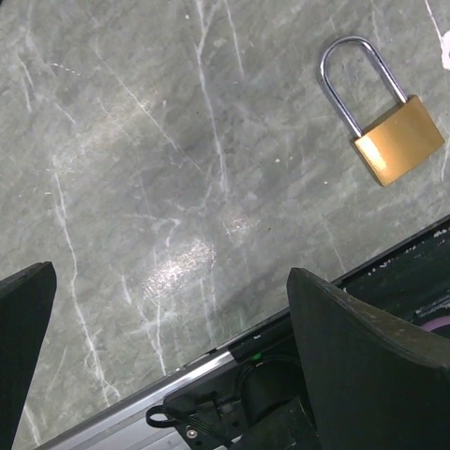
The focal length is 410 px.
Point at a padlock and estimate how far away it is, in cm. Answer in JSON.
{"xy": [399, 141], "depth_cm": 30.5}
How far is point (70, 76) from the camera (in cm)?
29.8
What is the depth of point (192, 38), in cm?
29.4
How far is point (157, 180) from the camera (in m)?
0.322
